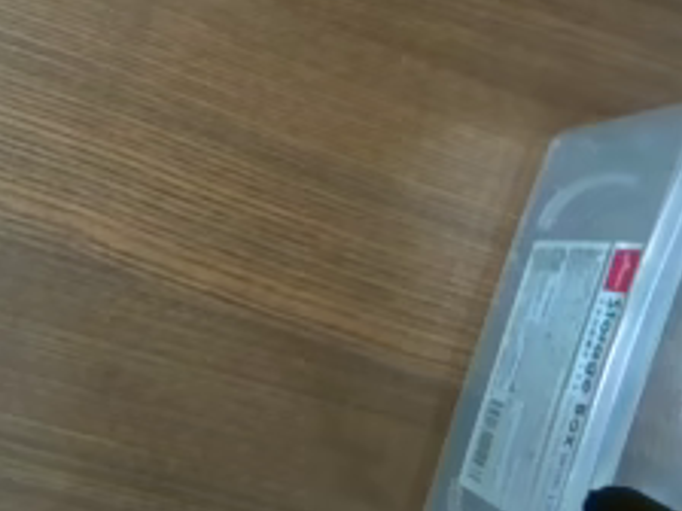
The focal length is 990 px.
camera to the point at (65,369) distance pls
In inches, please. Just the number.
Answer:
12.4
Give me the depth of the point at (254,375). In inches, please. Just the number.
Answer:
13.2
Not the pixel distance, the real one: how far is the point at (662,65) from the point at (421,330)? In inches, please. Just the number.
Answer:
5.0
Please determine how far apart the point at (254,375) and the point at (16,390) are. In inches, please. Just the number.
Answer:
3.1
